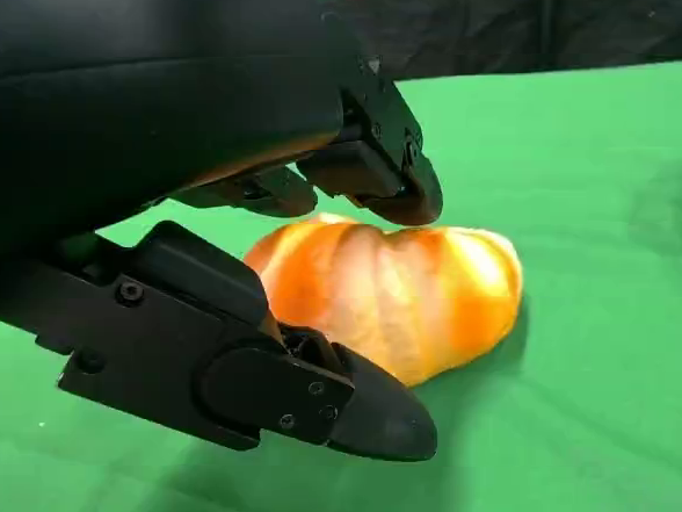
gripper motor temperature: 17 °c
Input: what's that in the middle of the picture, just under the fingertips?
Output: a striped croissant-like bread roll, maybe a toy
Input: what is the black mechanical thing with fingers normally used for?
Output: it's used for grabbing and holding objects.
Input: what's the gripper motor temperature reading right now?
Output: 17 °c
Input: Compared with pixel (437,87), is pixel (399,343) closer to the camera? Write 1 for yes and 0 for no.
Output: 1
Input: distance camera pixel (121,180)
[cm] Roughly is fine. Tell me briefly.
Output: The distance from the camera to pixel (121,180) is 6 centimeters.
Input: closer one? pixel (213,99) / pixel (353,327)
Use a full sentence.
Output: When pixel (213,99) and pixel (353,327) are compared by distance to the camera, the closer is pixel (213,99).
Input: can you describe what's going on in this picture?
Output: a black robotic gripper is reaching over an orange and cream striped thing that looks like a croissant or bread roll. it's lying on a bright green surface, with dark material along the top edge of the view.
